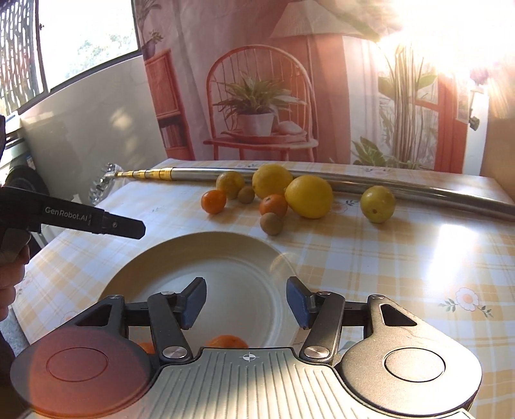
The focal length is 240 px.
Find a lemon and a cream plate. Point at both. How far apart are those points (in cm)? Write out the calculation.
Lemon: at (308, 195), depth ≈ 28.7 cm
Cream plate: at (245, 274), depth ≈ 24.2 cm
Offset in the image plane ≈ 11.5 cm
Depth offset = 28.7 − 24.2 = 4.5 cm
Straight-line distance = √(offset in the image plane² + depth offset²) = √(11.5² + 4.5²) = 12.3 cm
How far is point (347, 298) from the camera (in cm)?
20.0
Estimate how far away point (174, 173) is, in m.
0.498
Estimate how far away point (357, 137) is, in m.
0.656
